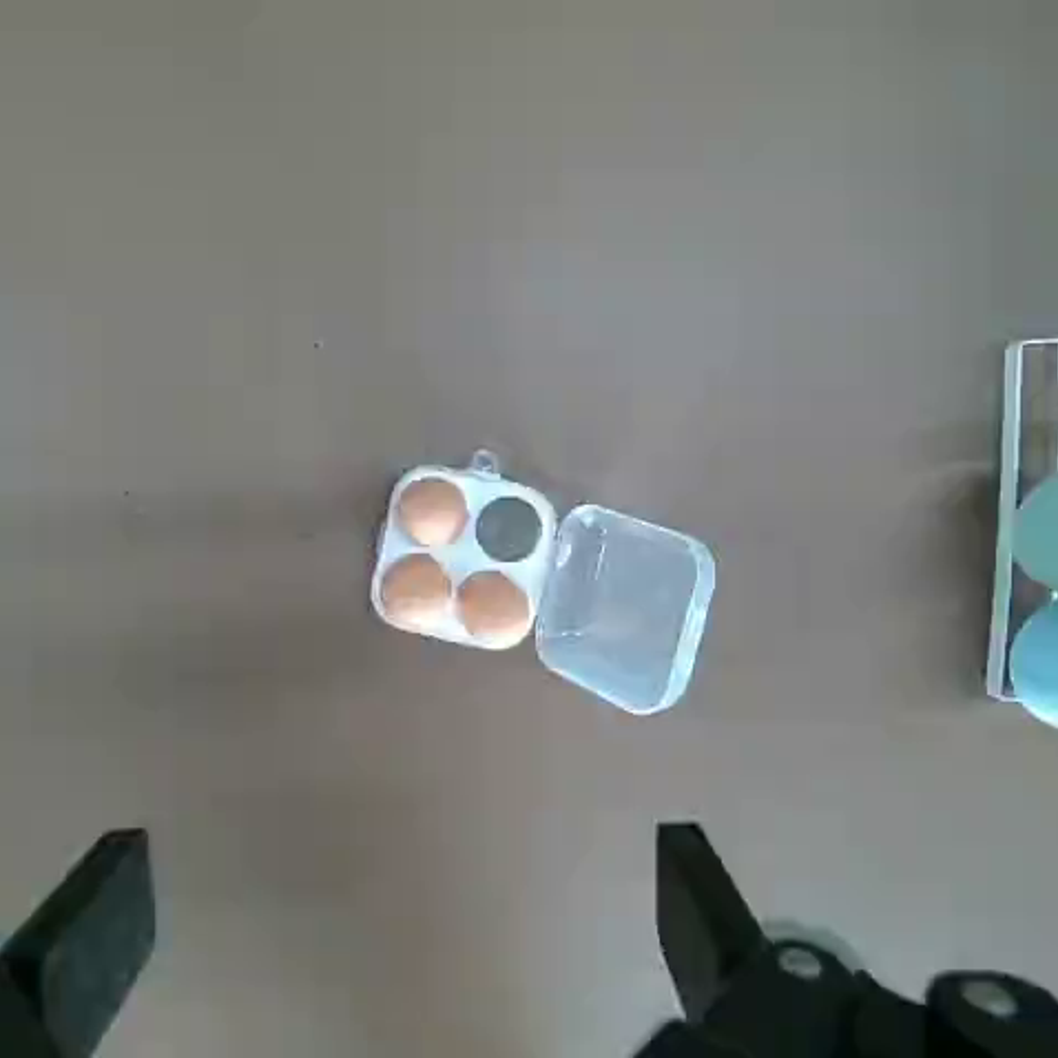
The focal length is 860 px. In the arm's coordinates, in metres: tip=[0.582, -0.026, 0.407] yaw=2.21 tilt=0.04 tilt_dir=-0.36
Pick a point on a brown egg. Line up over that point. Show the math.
Brown egg: at (434, 514)
Spot straight below the gripper: (469, 536)
Offset right in the image ≈ -0.020 m
Offset up in the image ≈ 0.015 m
Image right, in the arm's axes = (cos(yaw), sin(yaw)) = (cos(2.21), sin(2.21)) = (-0.597, 0.803)
Image up, in the arm's axes = (-sin(yaw), cos(yaw)) = (-0.803, -0.597)
Move = offset right * image right + offset up * image up = -0.020 * (-0.597, 0.803) + 0.015 * (-0.803, -0.597) = (0.000, -0.025) m
Goal = tip + move = (0.582, -0.026) + (0.000, -0.025) = (0.582, -0.051) m
Distance to move = sqrt(0.000^2 + (-0.025)^2) = 0.025 m
Lined up before the move (within 0.02 m)? 0.025 >= 0.02, so no
